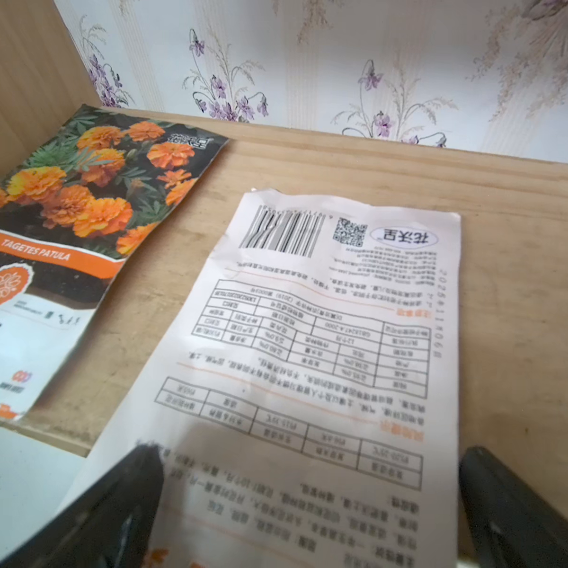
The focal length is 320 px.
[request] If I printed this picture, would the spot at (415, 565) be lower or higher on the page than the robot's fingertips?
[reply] lower
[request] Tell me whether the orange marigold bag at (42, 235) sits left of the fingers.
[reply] yes
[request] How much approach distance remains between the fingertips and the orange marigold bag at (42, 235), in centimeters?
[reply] about 8.8cm
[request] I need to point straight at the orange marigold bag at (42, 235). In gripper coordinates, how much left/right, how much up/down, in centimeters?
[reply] 13.2cm to the left and 3.6cm up
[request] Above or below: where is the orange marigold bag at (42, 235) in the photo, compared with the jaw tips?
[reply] above
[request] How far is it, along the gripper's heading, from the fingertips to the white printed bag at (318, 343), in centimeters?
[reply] about 3.7cm
